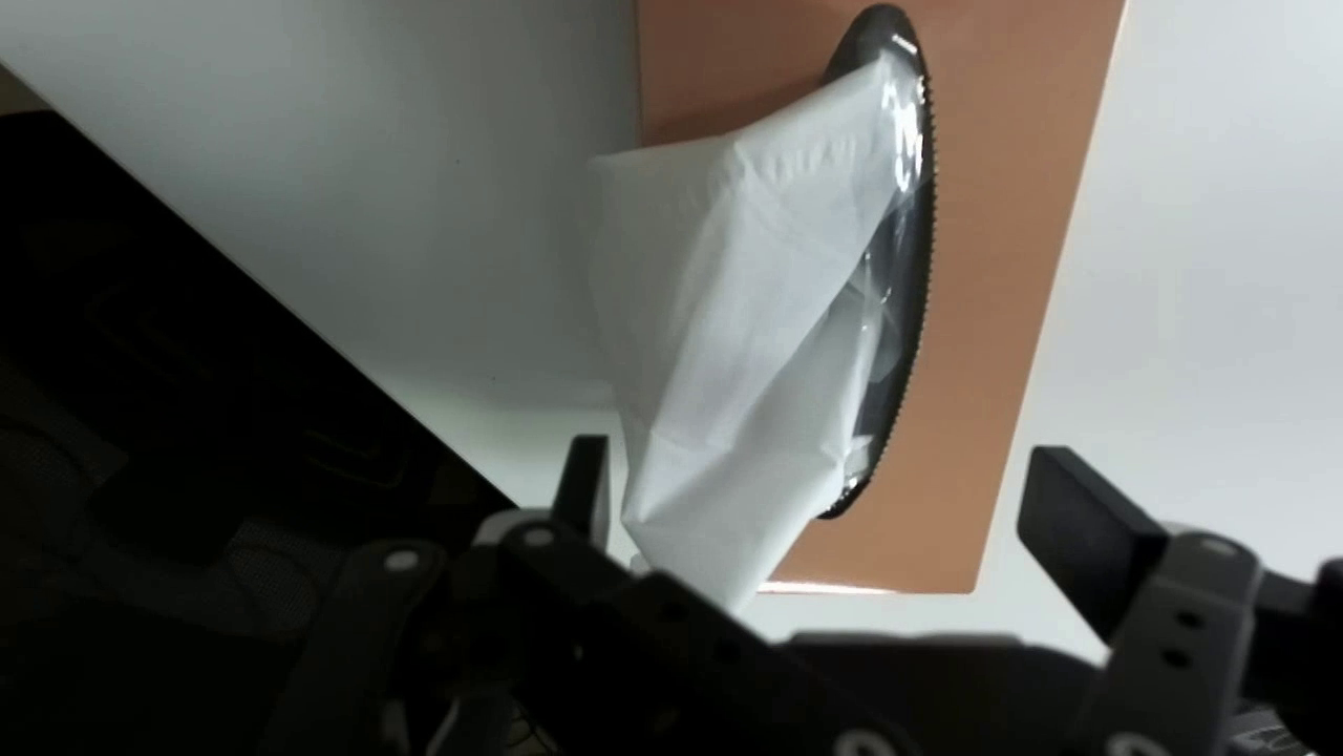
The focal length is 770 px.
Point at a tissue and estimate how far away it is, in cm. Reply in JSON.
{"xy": [745, 303], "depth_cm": 18.3}
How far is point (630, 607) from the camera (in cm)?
9.2
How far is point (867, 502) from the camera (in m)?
0.259
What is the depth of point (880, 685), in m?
0.089
